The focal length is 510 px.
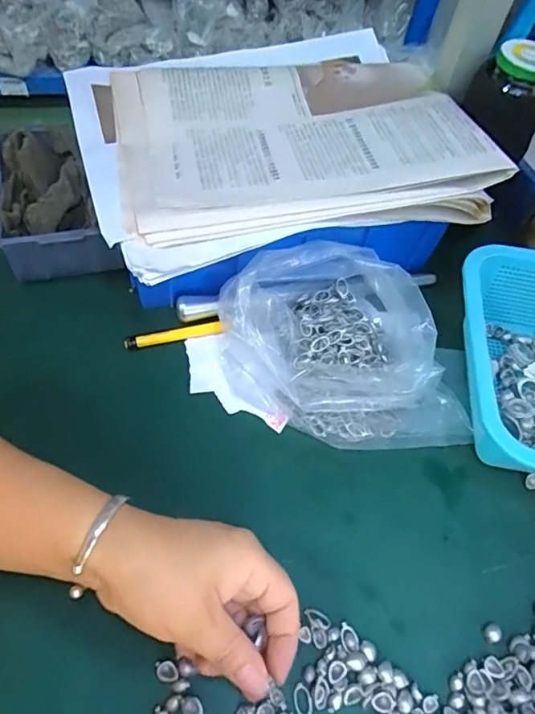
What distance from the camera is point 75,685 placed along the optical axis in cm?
28.0

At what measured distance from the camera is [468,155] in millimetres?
372

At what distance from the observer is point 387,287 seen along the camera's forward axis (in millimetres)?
408

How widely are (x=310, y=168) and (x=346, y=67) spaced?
5.91 inches

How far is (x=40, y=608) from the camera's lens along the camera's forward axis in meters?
0.30

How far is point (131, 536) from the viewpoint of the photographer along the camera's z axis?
0.846 feet

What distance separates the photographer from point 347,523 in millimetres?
354

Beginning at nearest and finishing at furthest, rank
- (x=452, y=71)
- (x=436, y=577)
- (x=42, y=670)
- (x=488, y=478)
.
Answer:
(x=42, y=670) < (x=436, y=577) < (x=488, y=478) < (x=452, y=71)

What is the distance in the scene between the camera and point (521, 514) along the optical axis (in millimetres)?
371

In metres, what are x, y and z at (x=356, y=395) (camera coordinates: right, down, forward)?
(0.066, 0.029, 0.380)

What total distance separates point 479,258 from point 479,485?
17.6cm

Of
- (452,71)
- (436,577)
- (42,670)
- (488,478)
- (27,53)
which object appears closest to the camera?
(42,670)

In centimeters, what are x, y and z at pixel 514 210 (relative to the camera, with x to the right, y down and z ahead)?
(25.1, -14.9, 51.5)

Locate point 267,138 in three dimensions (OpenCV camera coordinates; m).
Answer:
(0.000, -0.172, 0.400)

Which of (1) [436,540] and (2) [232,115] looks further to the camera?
(2) [232,115]

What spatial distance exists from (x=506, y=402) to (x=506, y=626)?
0.543 ft

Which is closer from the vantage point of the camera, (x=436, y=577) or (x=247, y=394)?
(x=436, y=577)

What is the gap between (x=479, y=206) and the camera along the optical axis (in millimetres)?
386

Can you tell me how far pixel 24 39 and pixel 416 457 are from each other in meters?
1.90

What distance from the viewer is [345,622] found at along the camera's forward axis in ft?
1.03

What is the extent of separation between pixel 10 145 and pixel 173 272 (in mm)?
225

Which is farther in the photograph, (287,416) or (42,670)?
(287,416)

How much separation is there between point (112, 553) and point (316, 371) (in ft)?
0.63
